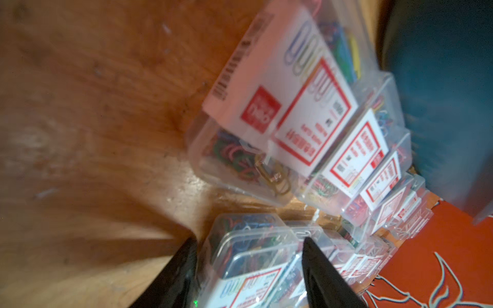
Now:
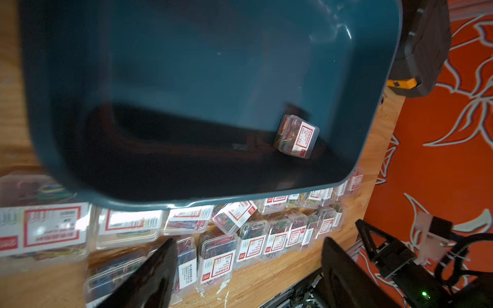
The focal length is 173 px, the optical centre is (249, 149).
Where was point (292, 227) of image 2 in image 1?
[379, 254]
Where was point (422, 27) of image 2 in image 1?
out of view
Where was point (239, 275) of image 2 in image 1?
hidden
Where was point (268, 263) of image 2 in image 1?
hidden
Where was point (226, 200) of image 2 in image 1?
out of view
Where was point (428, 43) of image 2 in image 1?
out of view
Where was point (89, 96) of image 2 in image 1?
out of view
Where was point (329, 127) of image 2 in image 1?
hidden
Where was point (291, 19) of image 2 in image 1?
out of view
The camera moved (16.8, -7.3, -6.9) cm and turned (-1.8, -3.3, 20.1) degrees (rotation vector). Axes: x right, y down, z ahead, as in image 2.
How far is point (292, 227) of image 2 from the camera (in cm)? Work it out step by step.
Match in image 1: (379, 254)
Lens distortion: small, but non-square pixels can throw off triangulation
Estimated depth ≈ 31.9 cm
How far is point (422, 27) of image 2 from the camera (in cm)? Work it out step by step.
Match in image 1: out of view, so can't triangulate
Estimated depth ≈ 29.4 cm
